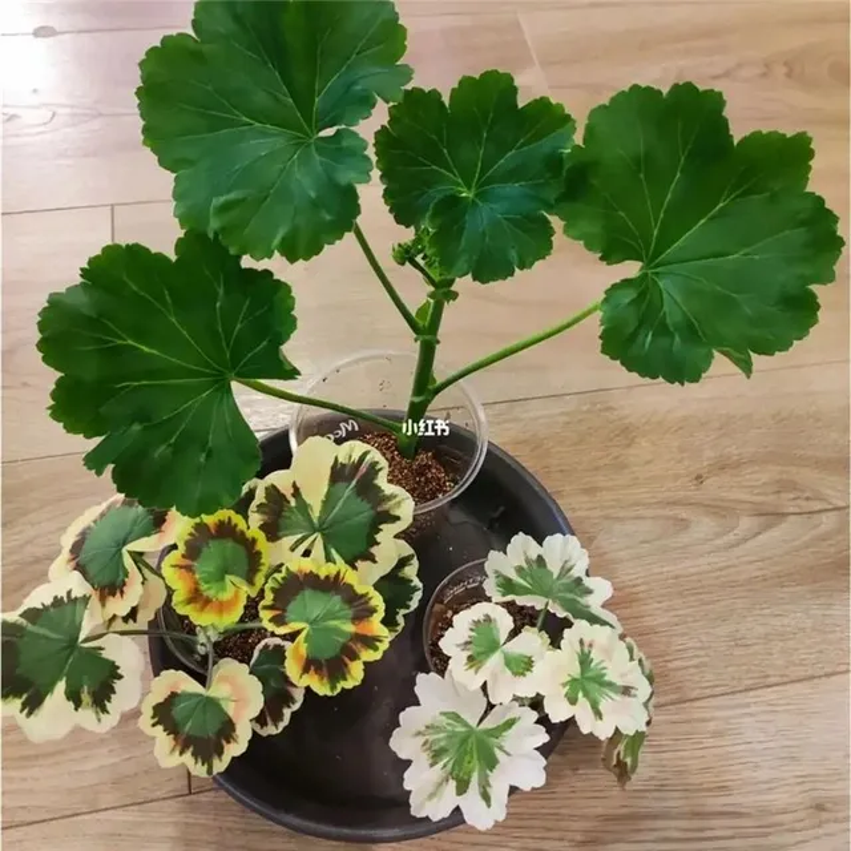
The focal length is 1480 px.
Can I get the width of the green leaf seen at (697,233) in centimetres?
11cm
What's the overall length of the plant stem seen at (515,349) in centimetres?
8cm
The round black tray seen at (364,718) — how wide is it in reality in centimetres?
20cm
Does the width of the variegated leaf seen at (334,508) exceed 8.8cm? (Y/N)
N
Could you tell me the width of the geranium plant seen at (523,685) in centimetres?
12cm
